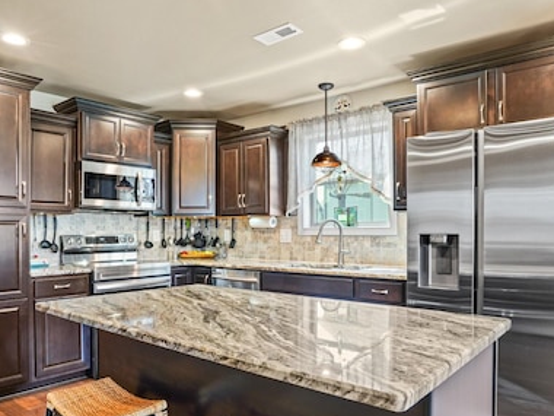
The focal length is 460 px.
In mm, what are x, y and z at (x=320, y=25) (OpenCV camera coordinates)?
(259, -1102, 2902)

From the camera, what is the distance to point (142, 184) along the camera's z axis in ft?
14.5

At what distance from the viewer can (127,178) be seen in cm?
429

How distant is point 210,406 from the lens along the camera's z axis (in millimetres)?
1622

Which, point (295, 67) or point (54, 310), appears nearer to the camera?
point (54, 310)

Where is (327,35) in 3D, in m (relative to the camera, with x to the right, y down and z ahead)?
(0.32, -1.10, 3.05)

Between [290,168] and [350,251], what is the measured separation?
3.35ft

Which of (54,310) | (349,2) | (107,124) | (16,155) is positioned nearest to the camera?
(54,310)

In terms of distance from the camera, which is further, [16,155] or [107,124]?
[107,124]

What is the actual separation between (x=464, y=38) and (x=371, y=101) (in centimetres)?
119

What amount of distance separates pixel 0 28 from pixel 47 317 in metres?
2.06

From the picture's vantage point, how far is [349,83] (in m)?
4.07

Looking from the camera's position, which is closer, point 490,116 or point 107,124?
point 490,116

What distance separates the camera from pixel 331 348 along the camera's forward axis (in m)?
1.21

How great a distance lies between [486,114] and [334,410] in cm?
244

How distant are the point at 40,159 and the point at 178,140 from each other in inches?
55.1

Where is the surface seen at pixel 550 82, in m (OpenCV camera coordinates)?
(1.63, -0.74, 2.86)

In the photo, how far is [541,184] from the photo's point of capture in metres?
2.49

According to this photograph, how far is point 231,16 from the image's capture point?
2785mm

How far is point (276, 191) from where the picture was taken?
456cm

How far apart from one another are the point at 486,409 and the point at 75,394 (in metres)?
1.44

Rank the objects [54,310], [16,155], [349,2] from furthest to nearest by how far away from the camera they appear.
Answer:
[16,155] → [349,2] → [54,310]

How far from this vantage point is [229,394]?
5.11 ft
